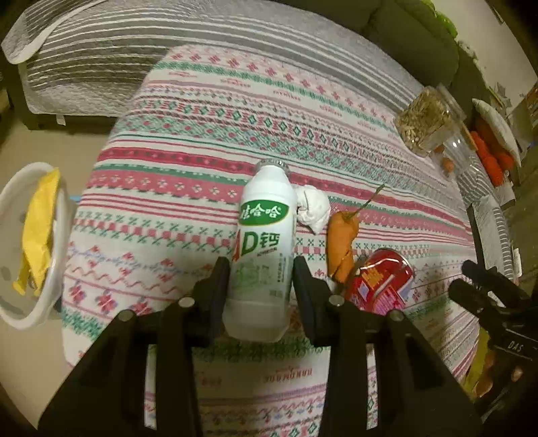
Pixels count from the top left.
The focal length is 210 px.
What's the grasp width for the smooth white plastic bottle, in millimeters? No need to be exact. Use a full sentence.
The width across the smooth white plastic bottle works out to 32 mm.
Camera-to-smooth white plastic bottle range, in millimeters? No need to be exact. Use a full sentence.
The distance between the lens and the smooth white plastic bottle is 95 mm.
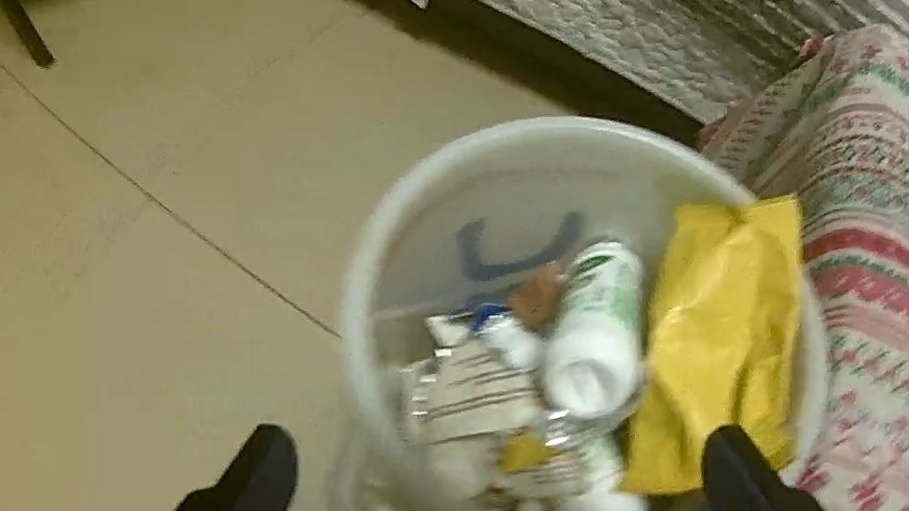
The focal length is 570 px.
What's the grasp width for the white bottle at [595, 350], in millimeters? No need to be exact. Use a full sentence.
The width across the white bottle at [595, 350] works out to 33 mm.
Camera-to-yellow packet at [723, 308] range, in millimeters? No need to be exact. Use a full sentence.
The distance between the lens and the yellow packet at [723, 308] is 205 mm.
